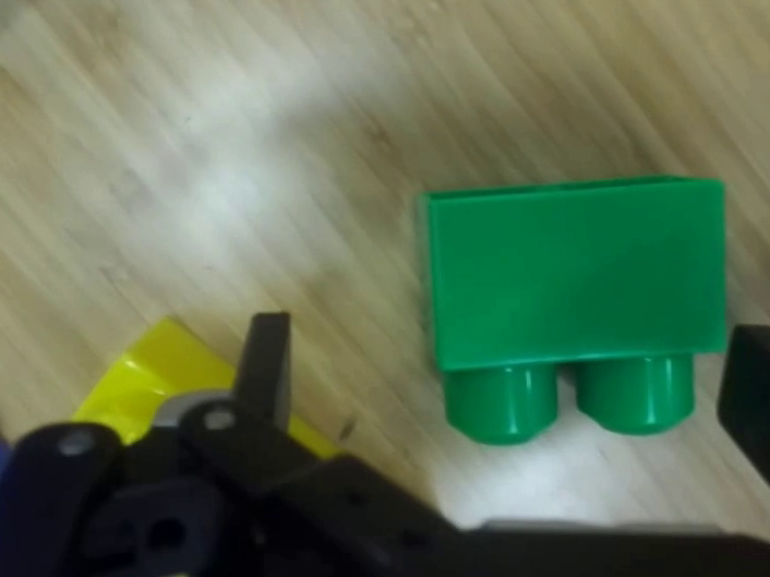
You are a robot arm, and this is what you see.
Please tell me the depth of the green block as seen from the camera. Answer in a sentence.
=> Its depth is about 16.4 cm.
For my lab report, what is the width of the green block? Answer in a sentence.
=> That'd be about 6.0 cm.
